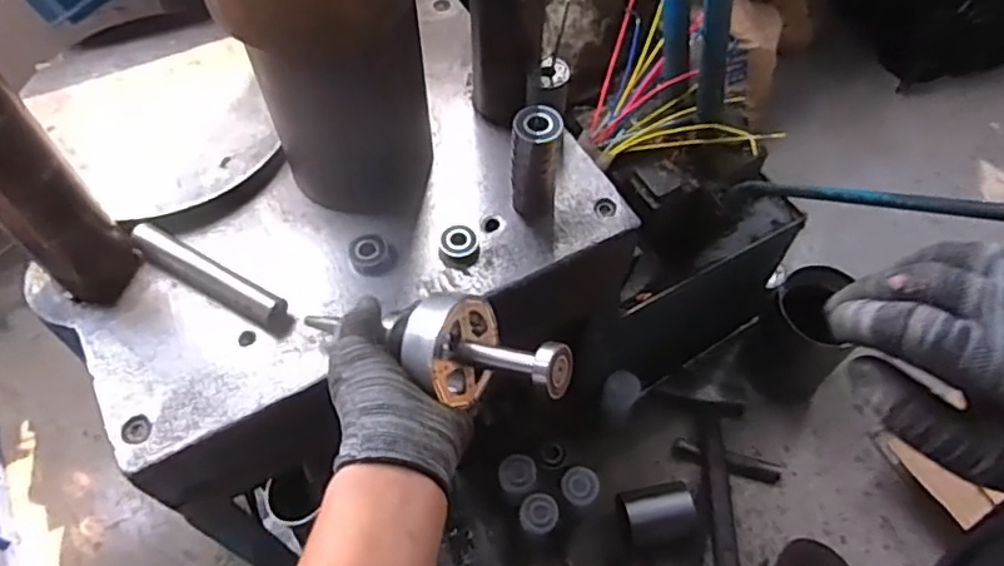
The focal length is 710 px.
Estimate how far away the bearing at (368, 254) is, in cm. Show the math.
Edges: (348, 254), (394, 254)
Real size ~ 3.9 cm
Size in the image = 394 - 348 = 46 px
Distance = focal length * real size / size in the image = 710 * 3.9 / 46 = 60.2 cm
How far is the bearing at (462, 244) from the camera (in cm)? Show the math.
Edges: (460, 224), (460, 269)
Real size ~ 3.8 cm
Size in the image = 269 - 224 = 45 px
Distance = focal length * real size / size in the image = 710 * 3.8 / 45 = 60.0 cm
